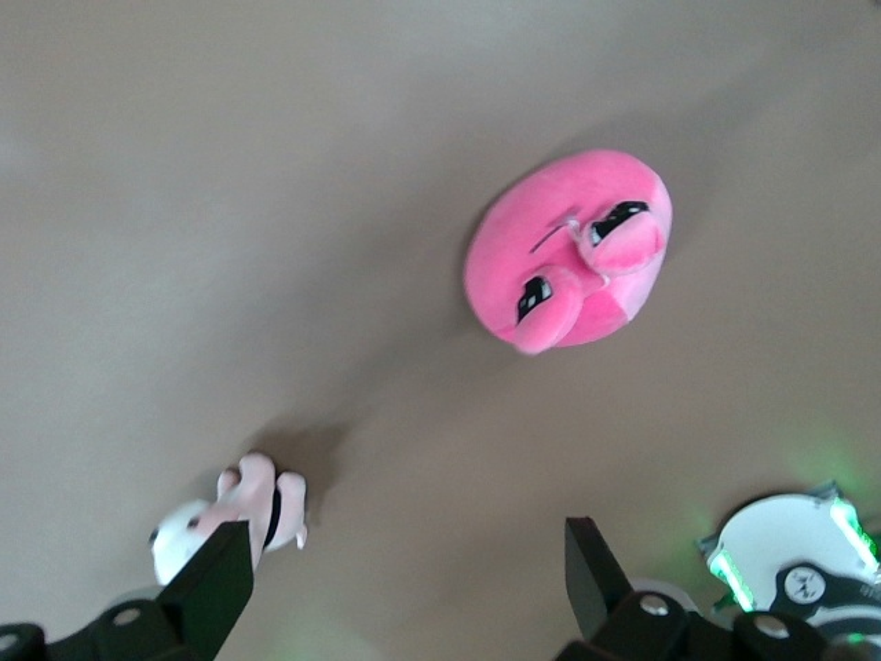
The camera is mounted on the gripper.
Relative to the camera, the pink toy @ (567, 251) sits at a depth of 15.1in.
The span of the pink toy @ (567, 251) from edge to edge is 7.3in.
